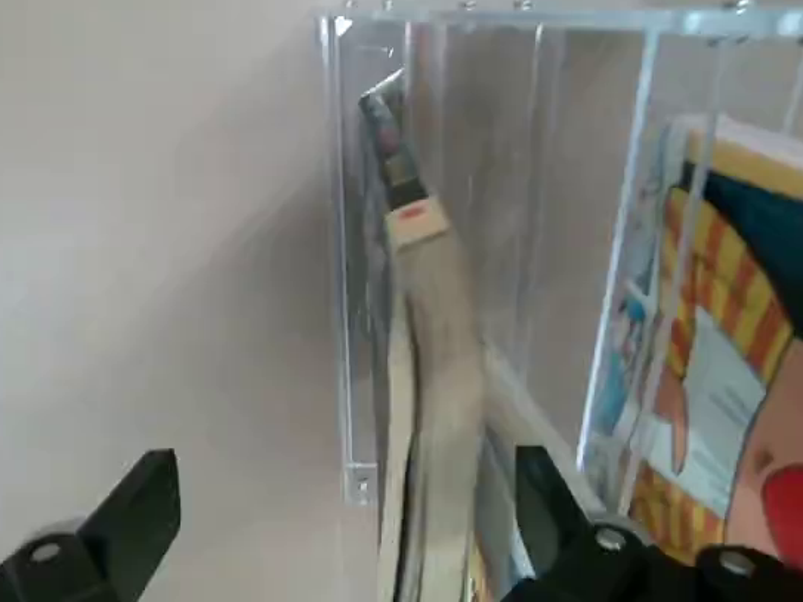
How far are the tips of the gripper jaws from the book located at 426,336?
A. 9 mm
B. 57 mm
C. 17 mm
D. 31 mm
B
Per the end effector's camera, does it need to go up or down to point at the bright cartoon cover located at 709,352?
A. up
B. down
A
lateral offset of the bright cartoon cover located at 709,352 from the gripper fingers?
A. left: 84 mm
B. right: 84 mm
B
